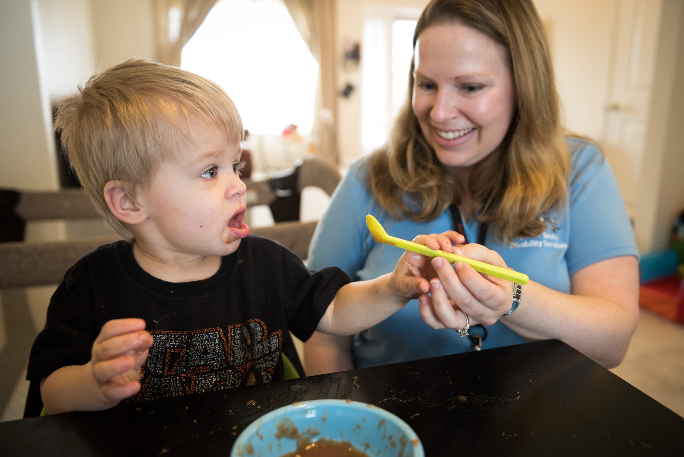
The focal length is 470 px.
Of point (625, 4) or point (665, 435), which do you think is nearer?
point (665, 435)

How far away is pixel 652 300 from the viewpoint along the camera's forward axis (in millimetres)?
2775

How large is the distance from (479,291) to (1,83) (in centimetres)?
217

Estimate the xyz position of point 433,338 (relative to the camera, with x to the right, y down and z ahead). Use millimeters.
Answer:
(201, 242, 1036)

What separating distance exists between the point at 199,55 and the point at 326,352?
6.29m

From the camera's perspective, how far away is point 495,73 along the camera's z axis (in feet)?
3.49

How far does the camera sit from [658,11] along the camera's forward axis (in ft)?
9.90

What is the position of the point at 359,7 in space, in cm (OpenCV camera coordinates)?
(25, -321, 680)

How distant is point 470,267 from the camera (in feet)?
2.29

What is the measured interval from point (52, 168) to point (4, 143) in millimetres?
444

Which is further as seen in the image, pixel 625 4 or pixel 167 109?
pixel 625 4

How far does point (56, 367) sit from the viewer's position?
685mm

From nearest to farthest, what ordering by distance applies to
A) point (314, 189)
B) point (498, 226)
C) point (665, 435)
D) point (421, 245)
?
point (665, 435) < point (421, 245) < point (498, 226) < point (314, 189)

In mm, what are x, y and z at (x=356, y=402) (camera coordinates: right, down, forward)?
(15, 183, 492)

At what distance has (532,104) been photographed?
3.58 ft

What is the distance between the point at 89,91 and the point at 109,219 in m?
0.22

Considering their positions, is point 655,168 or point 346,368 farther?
point 655,168

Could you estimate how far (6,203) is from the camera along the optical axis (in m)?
1.77

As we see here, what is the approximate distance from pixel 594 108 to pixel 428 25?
404cm

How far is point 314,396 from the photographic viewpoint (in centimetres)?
62

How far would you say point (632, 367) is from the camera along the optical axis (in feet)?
7.18

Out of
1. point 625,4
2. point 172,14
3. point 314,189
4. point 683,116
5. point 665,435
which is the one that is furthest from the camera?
point 172,14

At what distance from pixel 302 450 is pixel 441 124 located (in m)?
0.81
